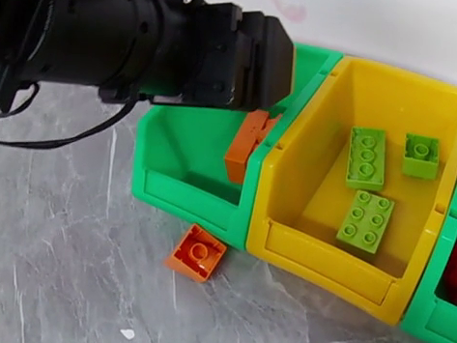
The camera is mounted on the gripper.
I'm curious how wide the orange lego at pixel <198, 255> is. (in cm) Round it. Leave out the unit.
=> 3
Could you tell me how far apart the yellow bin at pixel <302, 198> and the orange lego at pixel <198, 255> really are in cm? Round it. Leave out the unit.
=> 9
